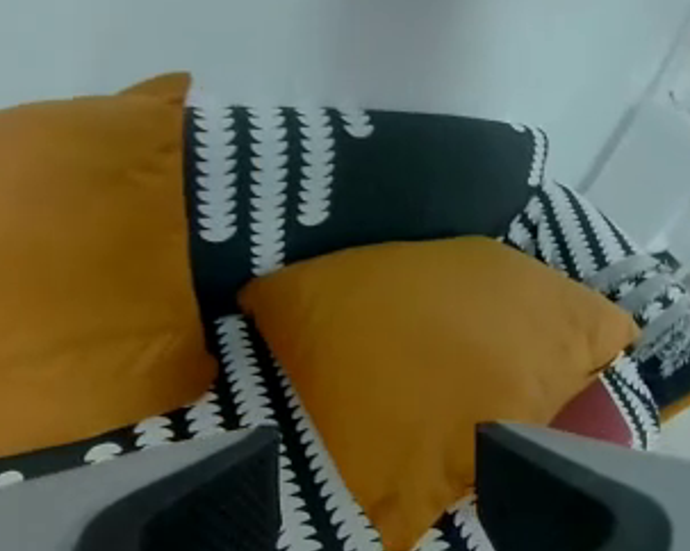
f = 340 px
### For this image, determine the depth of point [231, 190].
~42.4 cm

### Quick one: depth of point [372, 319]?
~36.3 cm

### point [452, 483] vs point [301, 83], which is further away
Point [301, 83]

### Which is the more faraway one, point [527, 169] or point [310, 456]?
Point [527, 169]

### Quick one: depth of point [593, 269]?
~61.1 cm

